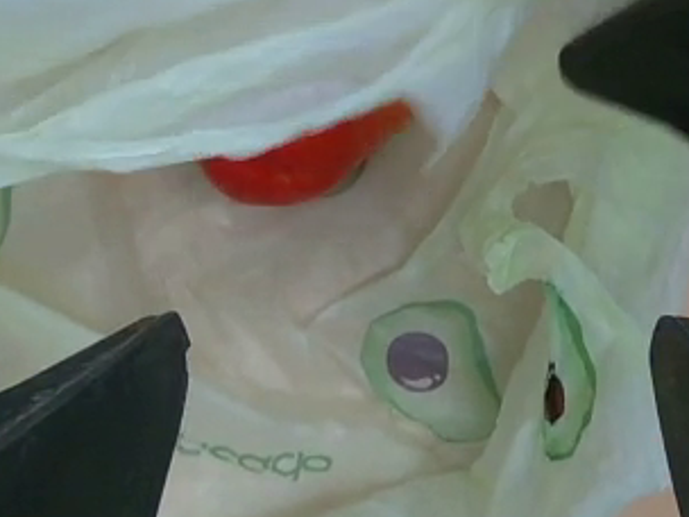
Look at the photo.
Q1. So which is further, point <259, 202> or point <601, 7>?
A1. Point <259, 202>.

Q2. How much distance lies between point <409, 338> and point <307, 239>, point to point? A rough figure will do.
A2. 0.05 m.

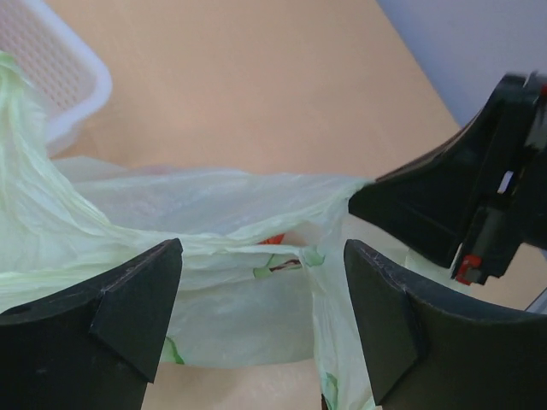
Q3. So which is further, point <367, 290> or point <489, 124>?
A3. Point <489, 124>.

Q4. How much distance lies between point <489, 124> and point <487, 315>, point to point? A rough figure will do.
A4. 0.12 m.

